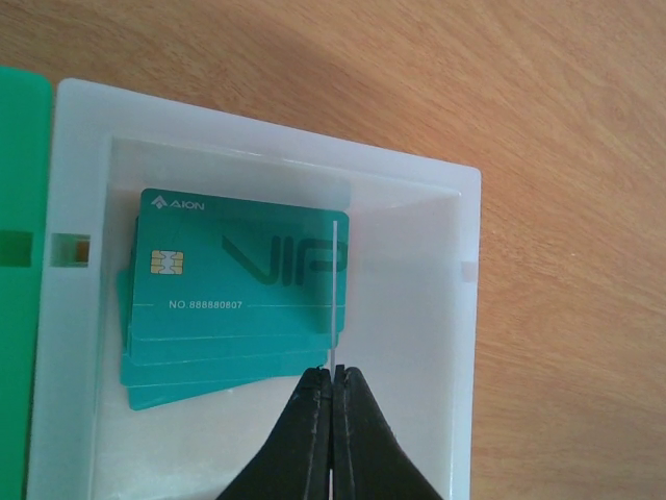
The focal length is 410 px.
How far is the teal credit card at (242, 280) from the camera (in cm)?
16.6
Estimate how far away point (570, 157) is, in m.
0.29
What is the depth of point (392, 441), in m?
0.06
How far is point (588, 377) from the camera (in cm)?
29.4
